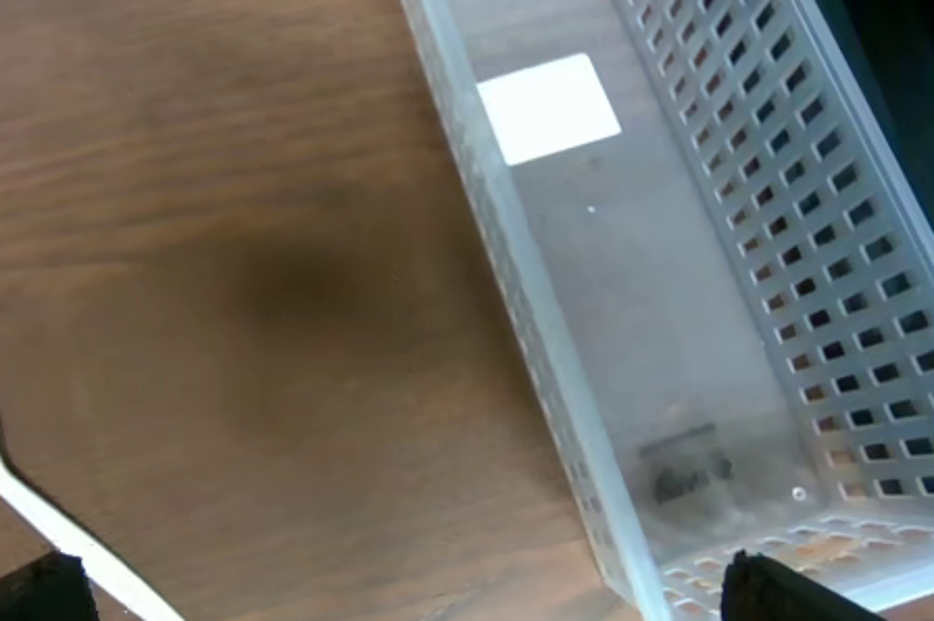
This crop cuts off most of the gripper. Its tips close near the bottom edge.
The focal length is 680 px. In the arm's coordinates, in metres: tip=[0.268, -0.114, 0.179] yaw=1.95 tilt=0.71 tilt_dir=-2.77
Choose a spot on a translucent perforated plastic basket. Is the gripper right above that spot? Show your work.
Translucent perforated plastic basket: at (784, 417)
Where the gripper would land: (392, 549)
Offset right in the image ~ 0.167 m
Offset up in the image ~ 0.056 m
Image right, in the arm's axes = (cos(yaw), sin(yaw)) = (cos(1.95), sin(1.95)) = (-0.370, 0.929)
Image up, in the arm's axes = (-sin(yaw), cos(yaw)) = (-0.929, -0.370)
Move = offset right * image right + offset up * image up = 0.167 * (-0.370, 0.929) + 0.056 * (-0.929, -0.370) = (-0.114, 0.134) m
Goal = tip + move = (0.268, -0.114) + (-0.114, 0.134) = (0.154, 0.020) m
Distance to move = sqrt((-0.114)**2 + 0.134**2) = 0.176 m
Lined up (within 0.02 m)? 0.176 >= 0.02, so no
